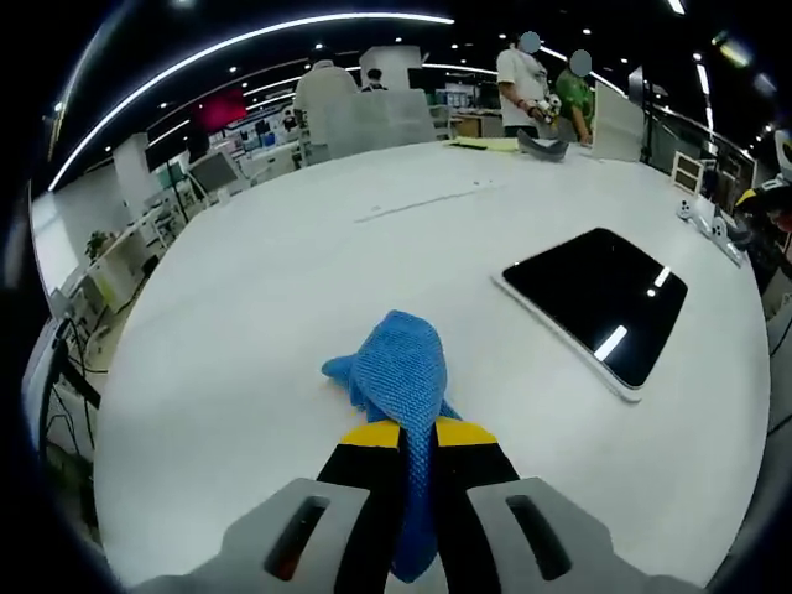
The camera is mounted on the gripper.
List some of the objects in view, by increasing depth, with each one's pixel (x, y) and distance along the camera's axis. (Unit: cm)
- black tablet: [619, 303]; 18.6 cm
- computer monitor: [215, 171]; 126.5 cm
- white office chair: [441, 114]; 247.0 cm
- computer monitor: [488, 93]; 439.7 cm

